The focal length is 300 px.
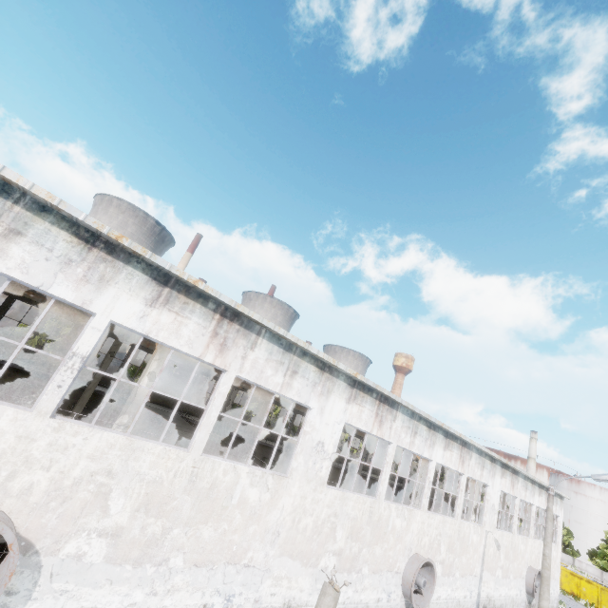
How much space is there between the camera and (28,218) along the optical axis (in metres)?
7.28

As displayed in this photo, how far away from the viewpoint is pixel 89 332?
7.87 metres

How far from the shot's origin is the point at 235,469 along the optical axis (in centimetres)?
1004

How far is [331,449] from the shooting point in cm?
1265

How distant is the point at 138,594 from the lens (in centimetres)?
816

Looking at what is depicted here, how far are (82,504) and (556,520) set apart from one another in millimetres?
43084

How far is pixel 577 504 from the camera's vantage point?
65.5 meters

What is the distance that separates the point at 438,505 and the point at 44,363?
4563cm

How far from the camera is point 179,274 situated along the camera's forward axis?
8914 millimetres

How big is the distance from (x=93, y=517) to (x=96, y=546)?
2.45 feet

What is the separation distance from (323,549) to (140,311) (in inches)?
453

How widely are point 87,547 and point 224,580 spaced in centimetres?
442

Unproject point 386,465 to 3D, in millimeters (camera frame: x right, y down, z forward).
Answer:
(4012, 7909, 14844)

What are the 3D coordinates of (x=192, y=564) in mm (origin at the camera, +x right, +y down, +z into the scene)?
(-3322, 7761, 9047)

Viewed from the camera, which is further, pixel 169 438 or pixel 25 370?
pixel 25 370

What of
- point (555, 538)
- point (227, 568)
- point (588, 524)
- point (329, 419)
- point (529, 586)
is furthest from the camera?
point (588, 524)

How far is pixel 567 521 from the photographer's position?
65500 millimetres

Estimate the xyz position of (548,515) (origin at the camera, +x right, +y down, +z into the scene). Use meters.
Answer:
(12.65, 10.93, 15.72)

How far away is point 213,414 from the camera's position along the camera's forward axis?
9711mm

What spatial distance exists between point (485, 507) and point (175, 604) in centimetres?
2118

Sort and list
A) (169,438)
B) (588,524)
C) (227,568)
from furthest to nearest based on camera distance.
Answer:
(588,524) > (169,438) > (227,568)

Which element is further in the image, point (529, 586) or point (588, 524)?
point (588, 524)

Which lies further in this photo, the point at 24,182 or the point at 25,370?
the point at 25,370
